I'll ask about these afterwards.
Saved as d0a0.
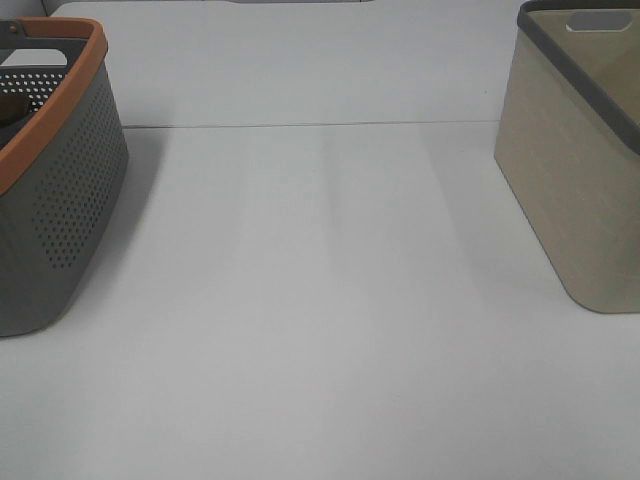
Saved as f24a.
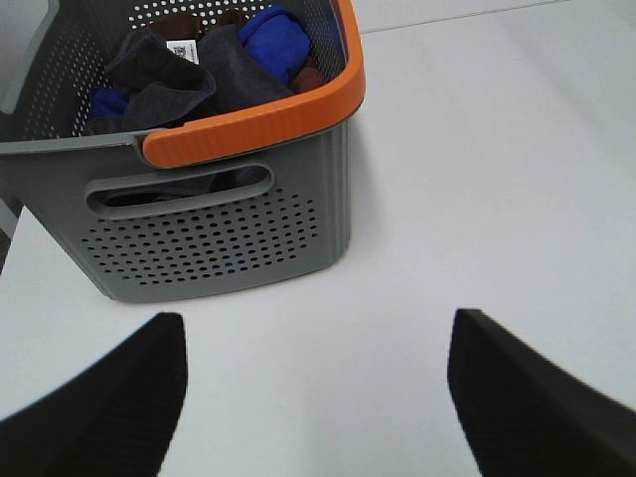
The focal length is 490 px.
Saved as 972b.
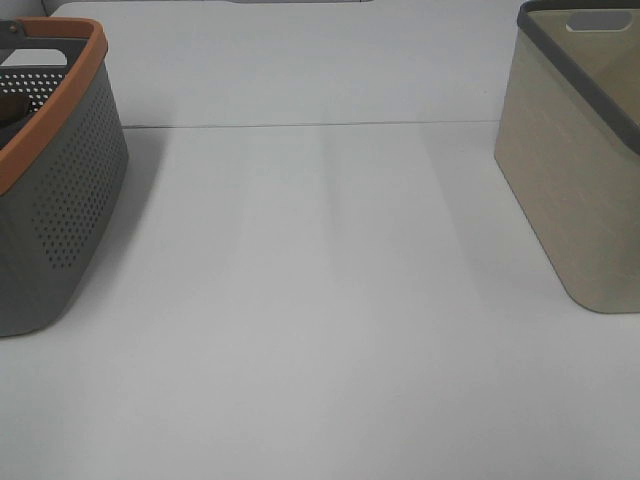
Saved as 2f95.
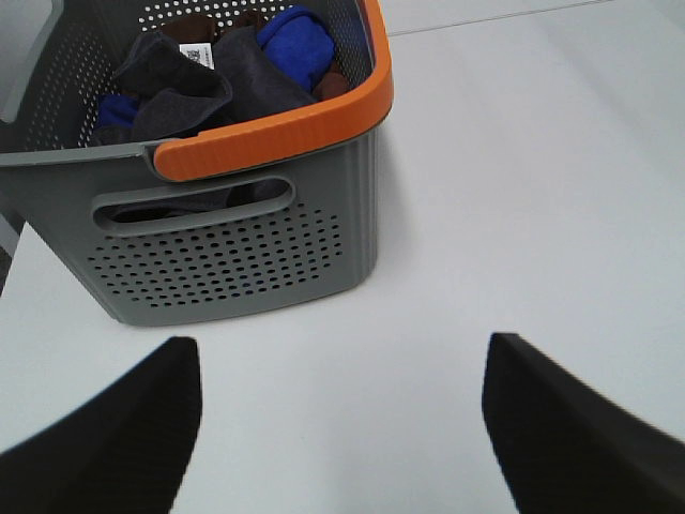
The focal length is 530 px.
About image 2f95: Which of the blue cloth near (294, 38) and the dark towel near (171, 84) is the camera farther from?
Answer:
the blue cloth
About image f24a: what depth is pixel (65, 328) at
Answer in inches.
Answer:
16.6 inches
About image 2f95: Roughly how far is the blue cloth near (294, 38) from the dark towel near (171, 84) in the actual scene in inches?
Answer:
6.0 inches
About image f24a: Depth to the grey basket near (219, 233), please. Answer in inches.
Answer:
14.2 inches
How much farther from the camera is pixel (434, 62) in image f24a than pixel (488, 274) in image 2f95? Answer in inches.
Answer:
8.1 inches
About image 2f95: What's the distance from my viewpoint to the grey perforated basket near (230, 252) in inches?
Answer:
14.2 inches
